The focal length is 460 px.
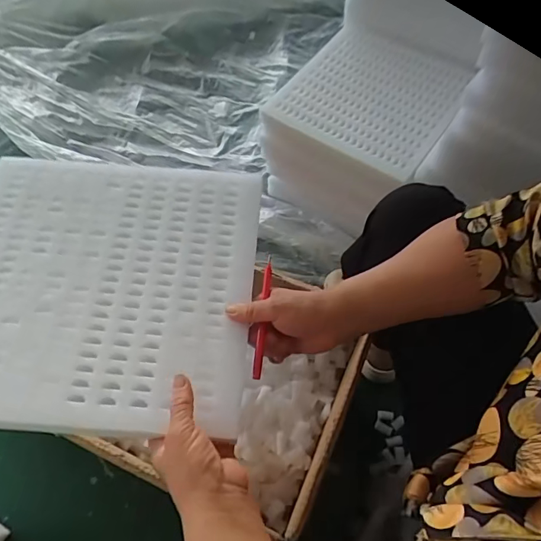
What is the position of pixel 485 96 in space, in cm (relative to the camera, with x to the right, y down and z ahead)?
(30.4, -24.6, 64.7)

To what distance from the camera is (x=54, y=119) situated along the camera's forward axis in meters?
1.36

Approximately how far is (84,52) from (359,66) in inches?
42.08

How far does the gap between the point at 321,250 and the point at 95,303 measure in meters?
0.60

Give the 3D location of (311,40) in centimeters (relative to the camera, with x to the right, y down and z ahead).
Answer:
(13.3, -75.2, 149.6)

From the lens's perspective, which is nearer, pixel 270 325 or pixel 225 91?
pixel 270 325

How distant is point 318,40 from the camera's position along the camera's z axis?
1.48 metres

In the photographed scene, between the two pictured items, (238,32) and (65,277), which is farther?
(238,32)

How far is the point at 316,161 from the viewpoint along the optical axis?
0.95 metres

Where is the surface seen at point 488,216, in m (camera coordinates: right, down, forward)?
(0.208, -0.052, 0.437)

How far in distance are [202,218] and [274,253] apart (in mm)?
509

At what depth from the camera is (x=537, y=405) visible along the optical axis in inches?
12.32

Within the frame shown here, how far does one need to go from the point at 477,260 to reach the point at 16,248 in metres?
0.50

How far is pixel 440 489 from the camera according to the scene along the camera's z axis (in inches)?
13.85

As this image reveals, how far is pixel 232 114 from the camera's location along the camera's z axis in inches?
52.99

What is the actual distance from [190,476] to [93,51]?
5.134 ft

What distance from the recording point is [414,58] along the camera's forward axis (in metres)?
0.96

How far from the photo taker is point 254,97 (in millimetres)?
1366

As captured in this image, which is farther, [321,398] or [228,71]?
[228,71]

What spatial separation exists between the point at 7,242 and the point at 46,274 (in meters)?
0.07

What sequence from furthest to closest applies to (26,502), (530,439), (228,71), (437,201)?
(228,71) > (26,502) > (437,201) > (530,439)

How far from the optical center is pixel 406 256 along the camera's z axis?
0.47m

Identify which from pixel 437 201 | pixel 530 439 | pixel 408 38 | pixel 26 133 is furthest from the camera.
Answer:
pixel 26 133
